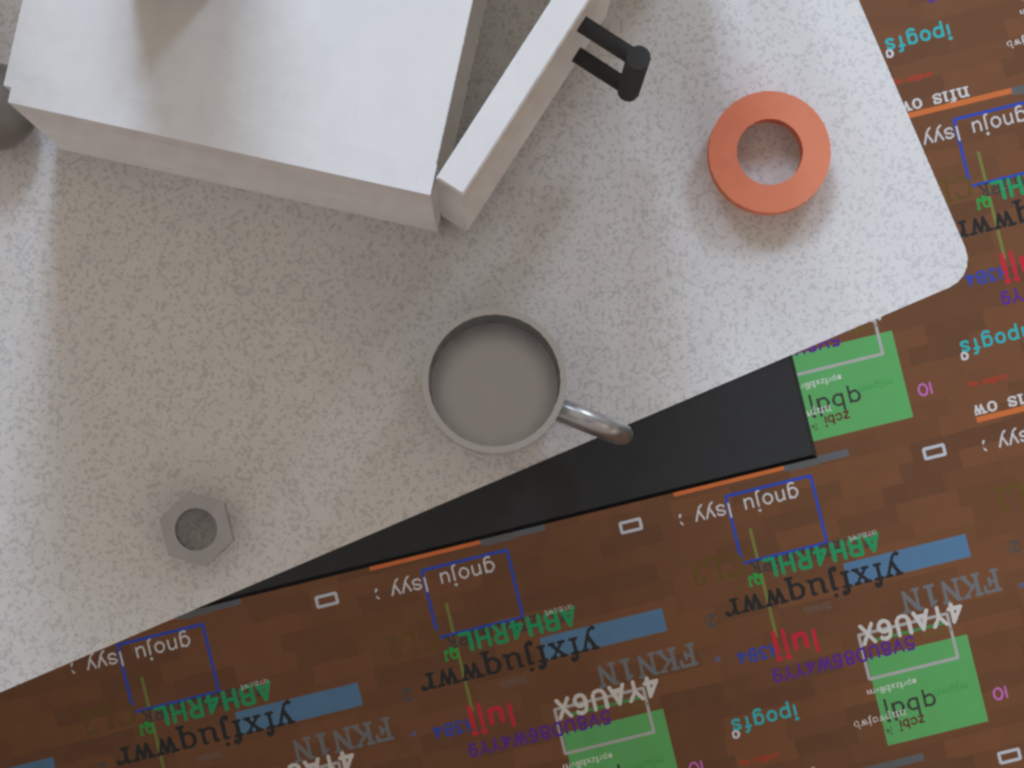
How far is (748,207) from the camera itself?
2.077 m

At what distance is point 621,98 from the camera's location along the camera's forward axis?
6.727ft

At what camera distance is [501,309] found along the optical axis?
6.580 ft

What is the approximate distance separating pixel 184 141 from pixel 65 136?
0.147m

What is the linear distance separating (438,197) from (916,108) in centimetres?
85.9

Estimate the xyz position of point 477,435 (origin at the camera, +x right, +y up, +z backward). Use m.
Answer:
(-0.017, -0.025, -2.087)

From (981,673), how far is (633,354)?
2.485 feet

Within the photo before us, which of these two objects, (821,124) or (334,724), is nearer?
(821,124)

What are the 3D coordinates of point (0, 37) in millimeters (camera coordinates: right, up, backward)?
(-249, 169, -2097)

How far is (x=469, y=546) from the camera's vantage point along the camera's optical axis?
109.55 inches

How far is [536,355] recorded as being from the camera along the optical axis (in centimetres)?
208.9

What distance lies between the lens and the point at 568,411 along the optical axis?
6.611ft

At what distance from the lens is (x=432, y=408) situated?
2004mm

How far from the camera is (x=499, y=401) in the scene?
208.8 cm

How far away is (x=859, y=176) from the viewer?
82.54 inches

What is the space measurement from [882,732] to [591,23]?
0.966m

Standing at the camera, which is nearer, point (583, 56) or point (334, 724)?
point (583, 56)

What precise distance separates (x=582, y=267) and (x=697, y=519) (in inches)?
27.94

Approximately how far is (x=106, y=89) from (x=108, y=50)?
0.056ft

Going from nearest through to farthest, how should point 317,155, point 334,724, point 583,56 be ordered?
point 317,155
point 583,56
point 334,724

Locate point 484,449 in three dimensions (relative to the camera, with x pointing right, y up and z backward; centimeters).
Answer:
(-1.3, -3.0, -200.3)

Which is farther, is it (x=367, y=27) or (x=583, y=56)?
(x=583, y=56)

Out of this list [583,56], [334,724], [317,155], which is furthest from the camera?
[334,724]
